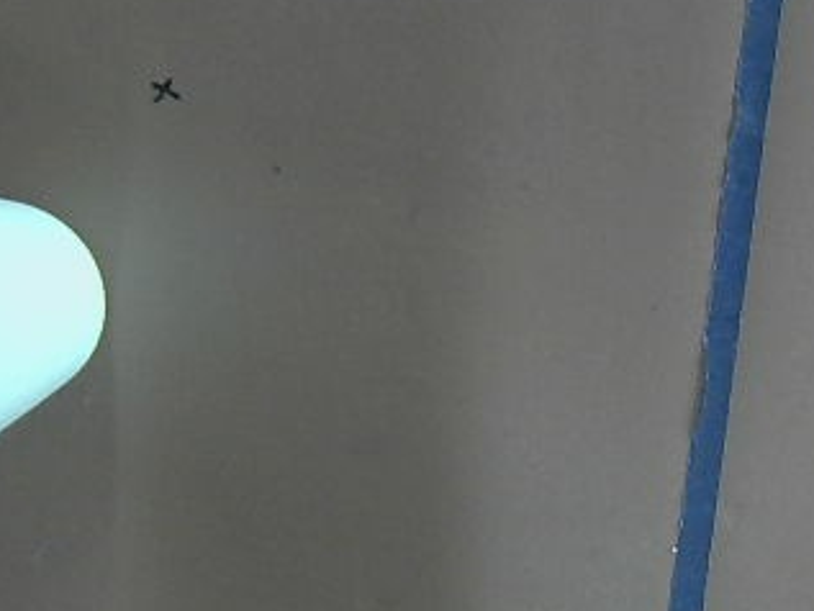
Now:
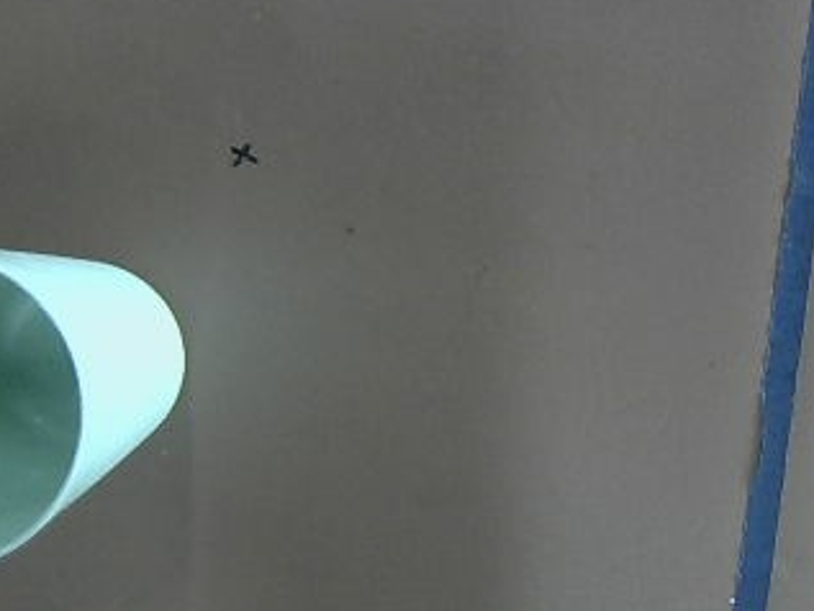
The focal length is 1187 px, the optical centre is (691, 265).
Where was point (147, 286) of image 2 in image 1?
[65, 226]
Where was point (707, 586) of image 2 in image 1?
[648, 535]
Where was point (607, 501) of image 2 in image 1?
[545, 449]
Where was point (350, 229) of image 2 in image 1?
[277, 168]
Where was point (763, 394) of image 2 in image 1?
[706, 338]
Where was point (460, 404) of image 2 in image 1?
[394, 349]
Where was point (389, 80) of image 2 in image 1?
[316, 13]
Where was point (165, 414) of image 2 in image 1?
[86, 359]
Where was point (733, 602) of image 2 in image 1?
[675, 550]
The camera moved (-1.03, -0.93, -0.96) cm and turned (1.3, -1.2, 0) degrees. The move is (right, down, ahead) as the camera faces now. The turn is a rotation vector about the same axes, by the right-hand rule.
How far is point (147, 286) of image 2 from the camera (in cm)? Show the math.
In image 1: (65, 226)
Lens distortion: small
With the camera's turn undone = (65, 226) rotated by (-1.3, 1.2, 0) degrees = (97, 253)
Disparity in x = 97 - 147 = -50 px
Pixels from centre = 97 - 691 = -594 px
Depth = (focal length × move right - pixels from centre × move ahead) / disparity = (1187 × (-1.03) - (-594) × (-0.96)) / (-50) = (-1222.61 - 570.24) / (-50) = -1792.85 / (-50) = 35.9 cm
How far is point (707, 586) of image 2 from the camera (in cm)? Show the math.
In image 1: (648, 535)
Lens distortion: small
With the camera's turn undone = (648, 535) rotated by (-1.3, 1.2, 0) degrees = (673, 563)
Disparity in x = 673 - 707 = -34 px
Pixels from centre = 673 - 691 = -18 px
Depth = (focal length × move right - pixels from centre × move ahead) / disparity = (1187 × (-1.03) - (-18) × (-0.96)) / (-34) = (-1222.61 - 17.28) / (-34) = -1239.89 / (-34) = 36.5 cm
